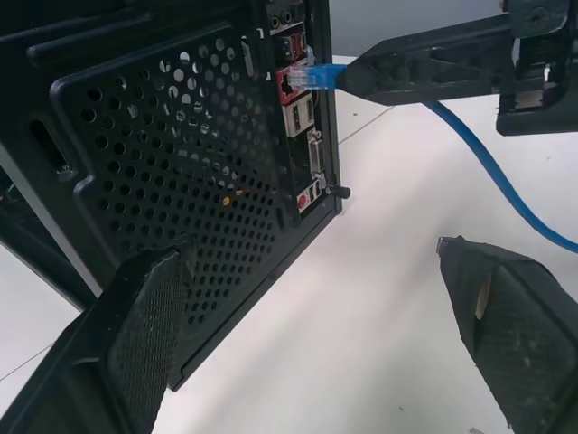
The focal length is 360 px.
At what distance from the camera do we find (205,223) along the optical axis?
7.20 inches

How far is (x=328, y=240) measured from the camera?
0.906 feet

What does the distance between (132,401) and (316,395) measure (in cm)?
14.2

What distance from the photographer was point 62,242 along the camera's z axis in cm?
12.8

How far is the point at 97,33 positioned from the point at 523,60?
5.80 inches

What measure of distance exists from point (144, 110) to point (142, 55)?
0.78 inches

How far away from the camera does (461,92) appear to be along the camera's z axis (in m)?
0.140

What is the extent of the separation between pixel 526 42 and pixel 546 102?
0.023 metres

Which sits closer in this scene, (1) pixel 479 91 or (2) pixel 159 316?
(2) pixel 159 316

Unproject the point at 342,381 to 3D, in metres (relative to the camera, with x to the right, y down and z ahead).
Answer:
(0.029, 0.086, 0.188)

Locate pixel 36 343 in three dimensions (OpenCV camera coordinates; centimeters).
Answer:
(-16.9, 8.3, 23.5)

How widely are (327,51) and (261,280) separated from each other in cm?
15.5

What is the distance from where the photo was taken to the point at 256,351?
21.1 centimetres

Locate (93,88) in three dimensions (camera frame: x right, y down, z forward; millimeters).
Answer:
(-67, -45, 120)

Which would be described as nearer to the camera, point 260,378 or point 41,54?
point 41,54

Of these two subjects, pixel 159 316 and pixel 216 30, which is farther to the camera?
pixel 216 30

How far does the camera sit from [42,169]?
4.48 inches

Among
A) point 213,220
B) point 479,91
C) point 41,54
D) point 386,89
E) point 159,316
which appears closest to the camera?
point 159,316

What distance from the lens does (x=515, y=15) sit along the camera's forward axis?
0.111 metres

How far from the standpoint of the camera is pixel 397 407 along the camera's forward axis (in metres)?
0.174

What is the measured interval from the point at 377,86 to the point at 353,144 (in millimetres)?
223

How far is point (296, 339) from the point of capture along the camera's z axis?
21.3 cm

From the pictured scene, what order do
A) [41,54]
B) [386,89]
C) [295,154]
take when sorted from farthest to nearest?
[295,154]
[386,89]
[41,54]
